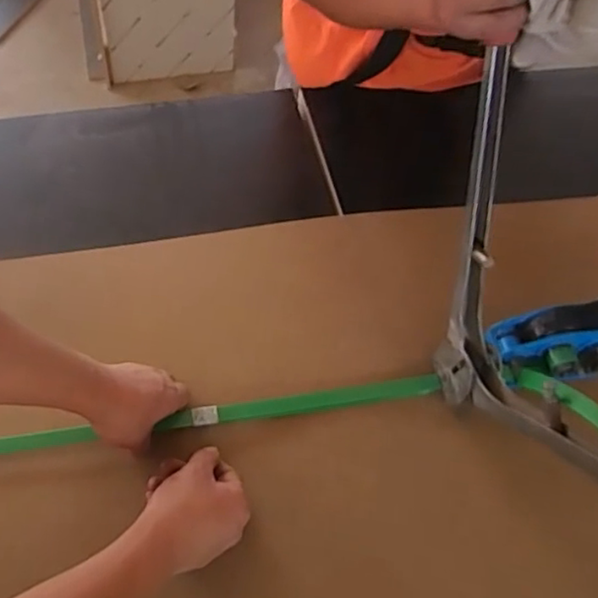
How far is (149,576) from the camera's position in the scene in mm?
435

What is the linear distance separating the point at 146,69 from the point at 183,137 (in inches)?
47.52

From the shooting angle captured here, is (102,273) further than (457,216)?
No

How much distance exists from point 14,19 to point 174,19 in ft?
2.187

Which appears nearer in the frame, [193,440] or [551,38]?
[551,38]

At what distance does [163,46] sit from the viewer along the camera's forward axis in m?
1.826

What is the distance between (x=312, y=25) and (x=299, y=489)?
620 millimetres

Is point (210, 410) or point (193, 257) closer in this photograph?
point (210, 410)

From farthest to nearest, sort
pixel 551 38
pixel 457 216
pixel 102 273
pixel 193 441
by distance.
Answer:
pixel 457 216, pixel 102 273, pixel 193 441, pixel 551 38

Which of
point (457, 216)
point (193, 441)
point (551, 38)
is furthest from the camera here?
point (457, 216)

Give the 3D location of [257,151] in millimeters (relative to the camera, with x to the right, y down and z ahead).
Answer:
(-60, -202, 834)

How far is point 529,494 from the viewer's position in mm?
621

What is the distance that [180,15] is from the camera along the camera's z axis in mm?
1760

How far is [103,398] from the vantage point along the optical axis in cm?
46.8

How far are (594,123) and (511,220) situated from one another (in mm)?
297

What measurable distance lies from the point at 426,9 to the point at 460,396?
1.207 ft

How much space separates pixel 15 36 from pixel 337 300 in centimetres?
183.1

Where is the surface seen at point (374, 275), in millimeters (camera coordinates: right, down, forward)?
(86, -27, 733)

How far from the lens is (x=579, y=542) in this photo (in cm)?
60.1

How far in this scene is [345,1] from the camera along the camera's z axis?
0.630 m

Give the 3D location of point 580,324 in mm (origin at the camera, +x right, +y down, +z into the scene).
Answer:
(292, 28, 680)

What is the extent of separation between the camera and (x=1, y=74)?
1883 millimetres

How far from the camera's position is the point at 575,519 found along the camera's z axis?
610 mm
